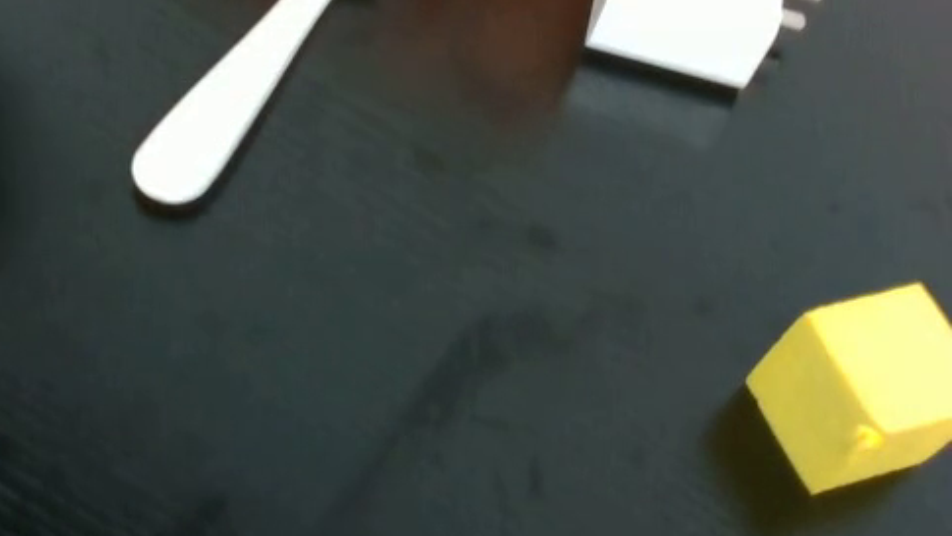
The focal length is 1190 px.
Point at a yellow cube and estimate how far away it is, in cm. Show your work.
Pixel: (854, 385)
Edges: (833, 302), (882, 474)
Span in pixels = sqrt((882 - 833)**2 + (474 - 302)**2) = 179 px
True span ~ 4.7 cm
Distance = focal length * true span / span in pixels = 1190 * 4.7 / 179 = 31.2 cm
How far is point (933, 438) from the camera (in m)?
0.301
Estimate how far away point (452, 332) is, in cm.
32.4
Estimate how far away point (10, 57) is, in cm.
35.2
